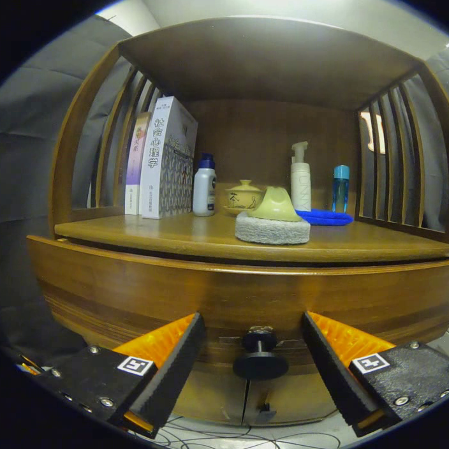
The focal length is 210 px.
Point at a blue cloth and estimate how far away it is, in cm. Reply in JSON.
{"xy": [317, 217], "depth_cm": 35.8}
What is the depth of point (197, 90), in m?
0.42
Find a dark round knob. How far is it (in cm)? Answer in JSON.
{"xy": [261, 365], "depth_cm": 10.8}
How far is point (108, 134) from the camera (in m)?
0.26
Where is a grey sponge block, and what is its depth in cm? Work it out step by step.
Location: (255, 229)
Edge pixels: (235, 224), (308, 235)
Size in pixels = sqrt((308 - 235)^2 + (235 - 224)^2) = 74 px
Real size: about 7.2 cm
Distance from the camera = focal length * real size / size in pixels = 210 * 7.2 / 74 = 20.4 cm
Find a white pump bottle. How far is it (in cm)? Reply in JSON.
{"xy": [300, 169], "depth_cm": 42.5}
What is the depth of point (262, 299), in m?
0.14
